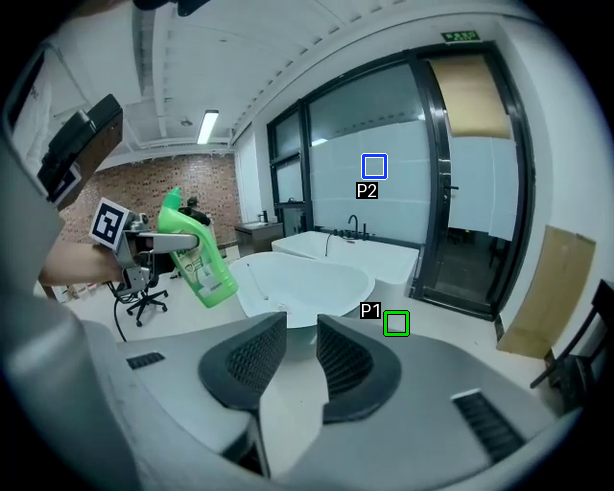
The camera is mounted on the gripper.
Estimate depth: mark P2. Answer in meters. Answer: around 1.31 m
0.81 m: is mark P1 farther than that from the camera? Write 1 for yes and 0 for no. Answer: 1
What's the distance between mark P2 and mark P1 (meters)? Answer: around 1.52 m
